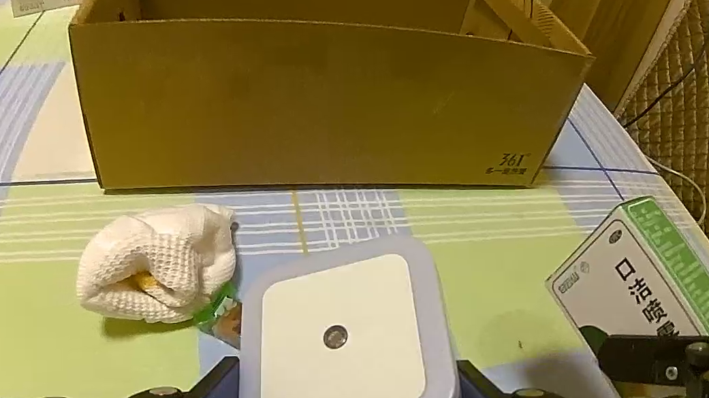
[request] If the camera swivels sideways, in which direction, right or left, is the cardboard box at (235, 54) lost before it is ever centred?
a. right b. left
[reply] a.
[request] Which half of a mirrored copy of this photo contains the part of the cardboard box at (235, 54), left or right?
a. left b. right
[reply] b.
